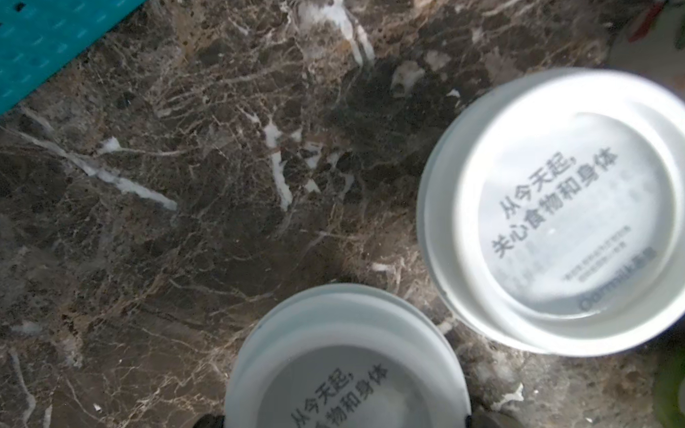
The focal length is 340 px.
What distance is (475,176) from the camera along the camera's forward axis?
8.3 centimetres

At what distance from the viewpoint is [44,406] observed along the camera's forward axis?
0.574 ft

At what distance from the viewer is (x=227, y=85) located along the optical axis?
0.164 meters

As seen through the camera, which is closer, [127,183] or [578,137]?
[578,137]

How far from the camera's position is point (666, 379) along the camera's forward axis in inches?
5.91

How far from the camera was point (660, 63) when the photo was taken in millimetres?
124

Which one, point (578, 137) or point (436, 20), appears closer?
point (578, 137)

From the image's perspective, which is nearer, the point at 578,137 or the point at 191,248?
the point at 578,137

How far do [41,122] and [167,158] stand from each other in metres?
0.065

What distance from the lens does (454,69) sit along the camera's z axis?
0.158 m

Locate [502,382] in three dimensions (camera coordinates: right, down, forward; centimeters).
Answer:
(7.8, 7.7, 16.0)

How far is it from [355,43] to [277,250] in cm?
9.7

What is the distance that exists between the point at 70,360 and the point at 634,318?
0.235 meters

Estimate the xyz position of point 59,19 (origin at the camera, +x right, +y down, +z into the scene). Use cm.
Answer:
(-10.9, -7.0, 13.8)

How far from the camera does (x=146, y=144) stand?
0.168 m

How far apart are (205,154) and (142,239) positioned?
0.051 m

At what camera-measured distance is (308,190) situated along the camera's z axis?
163 mm

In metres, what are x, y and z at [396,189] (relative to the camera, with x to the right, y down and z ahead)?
(0.025, -0.010, 0.161)

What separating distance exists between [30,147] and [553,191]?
0.225m

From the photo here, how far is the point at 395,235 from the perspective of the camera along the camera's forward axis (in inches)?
6.35

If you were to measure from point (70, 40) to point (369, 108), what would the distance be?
13.1 centimetres
